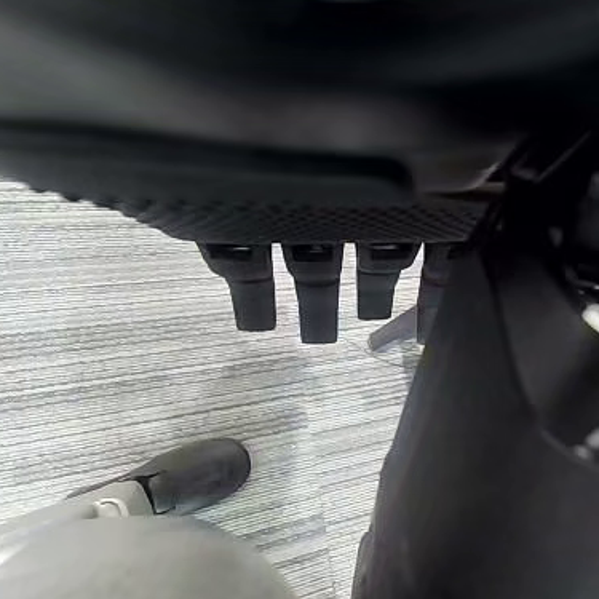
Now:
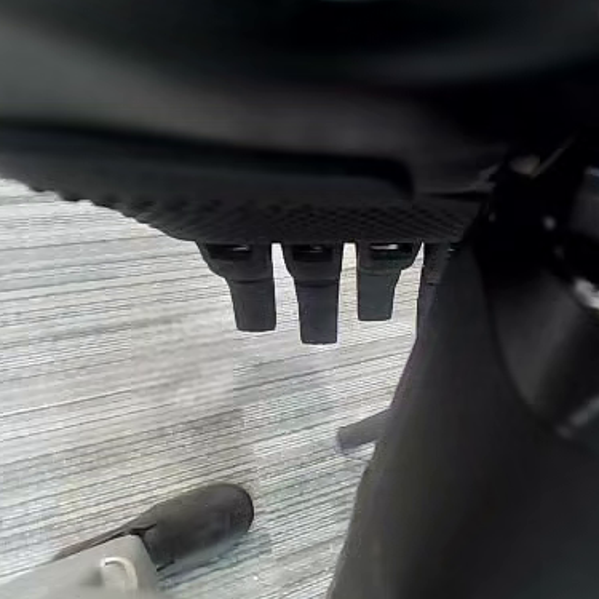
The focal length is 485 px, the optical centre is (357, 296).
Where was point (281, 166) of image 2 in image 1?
on the gripper
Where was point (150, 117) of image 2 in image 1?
on the gripper
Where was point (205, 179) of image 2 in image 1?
on the gripper
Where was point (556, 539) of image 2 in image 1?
on the gripper
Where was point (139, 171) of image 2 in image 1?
on the gripper
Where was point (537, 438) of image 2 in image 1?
on the gripper
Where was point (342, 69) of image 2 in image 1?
on the gripper
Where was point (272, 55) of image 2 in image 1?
on the gripper
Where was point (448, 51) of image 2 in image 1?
on the gripper
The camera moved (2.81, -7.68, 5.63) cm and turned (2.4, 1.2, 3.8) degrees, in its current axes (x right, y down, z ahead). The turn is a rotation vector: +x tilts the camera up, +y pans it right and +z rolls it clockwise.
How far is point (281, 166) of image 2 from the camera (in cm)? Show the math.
In image 1: it moves with the camera, so can't triangulate
Estimated depth ≈ 6.0 cm
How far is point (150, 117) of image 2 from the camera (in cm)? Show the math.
In image 1: it moves with the camera, so can't triangulate
Estimated depth ≈ 5.3 cm
